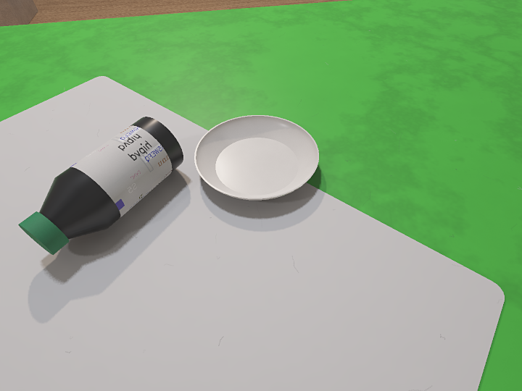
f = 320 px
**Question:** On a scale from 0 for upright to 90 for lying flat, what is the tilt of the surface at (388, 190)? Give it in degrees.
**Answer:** 90°

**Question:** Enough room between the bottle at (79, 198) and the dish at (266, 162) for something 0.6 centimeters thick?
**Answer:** yes

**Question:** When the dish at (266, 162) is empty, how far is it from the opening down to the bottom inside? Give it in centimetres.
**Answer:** 1.5 centimeters

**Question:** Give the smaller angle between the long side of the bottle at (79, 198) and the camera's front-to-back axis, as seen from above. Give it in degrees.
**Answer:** 33°

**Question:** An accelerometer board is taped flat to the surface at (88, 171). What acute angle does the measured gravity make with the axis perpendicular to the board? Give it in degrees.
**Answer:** 13°

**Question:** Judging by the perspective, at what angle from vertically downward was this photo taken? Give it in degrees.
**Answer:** 41°

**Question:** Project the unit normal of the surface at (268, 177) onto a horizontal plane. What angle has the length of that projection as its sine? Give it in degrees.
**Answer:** 0°

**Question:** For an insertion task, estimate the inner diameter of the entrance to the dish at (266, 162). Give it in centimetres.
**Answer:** 11.0 centimeters

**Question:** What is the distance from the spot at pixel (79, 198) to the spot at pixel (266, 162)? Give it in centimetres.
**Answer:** 15.8 centimeters

